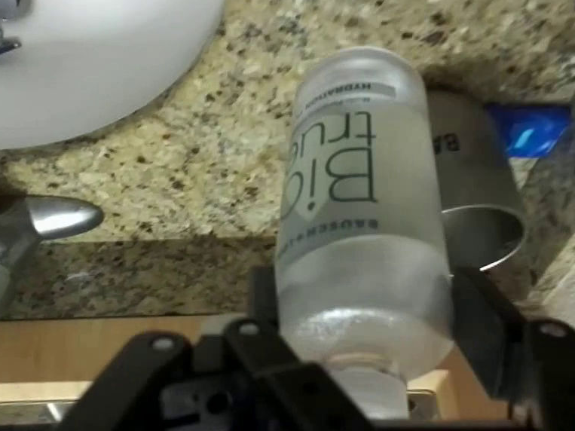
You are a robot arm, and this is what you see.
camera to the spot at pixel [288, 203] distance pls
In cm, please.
Roughly 18.3 centimetres.
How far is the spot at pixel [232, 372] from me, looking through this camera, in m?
Roughly 0.114 metres.
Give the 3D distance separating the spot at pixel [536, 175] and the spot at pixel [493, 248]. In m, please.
Roughly 0.115 metres.
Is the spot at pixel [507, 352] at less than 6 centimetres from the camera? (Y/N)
N.
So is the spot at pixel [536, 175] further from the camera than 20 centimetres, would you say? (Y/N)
Y.
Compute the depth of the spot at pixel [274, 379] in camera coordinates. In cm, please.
Roughly 9.6 centimetres.
